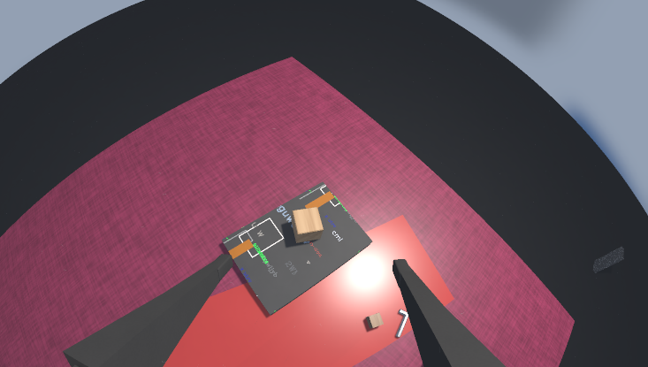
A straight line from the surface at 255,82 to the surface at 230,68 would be 162 centimetres long.
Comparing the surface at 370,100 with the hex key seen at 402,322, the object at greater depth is the surface at 370,100.
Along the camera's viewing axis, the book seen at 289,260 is 45 centimetres out.
